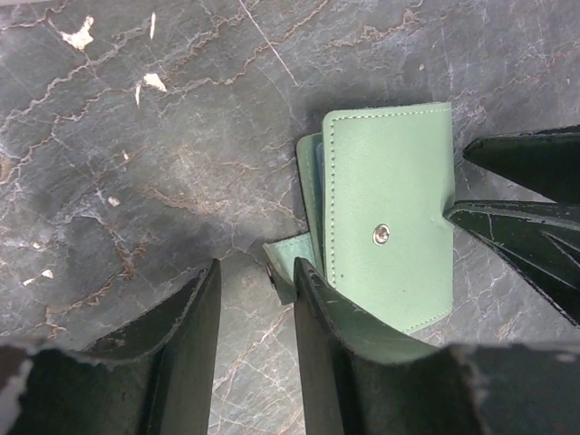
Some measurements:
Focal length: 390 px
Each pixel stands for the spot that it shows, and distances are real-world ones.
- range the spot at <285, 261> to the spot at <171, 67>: 3.4 inches.
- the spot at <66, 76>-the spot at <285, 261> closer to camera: The spot at <66, 76>.
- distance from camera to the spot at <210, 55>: 5.3 inches.
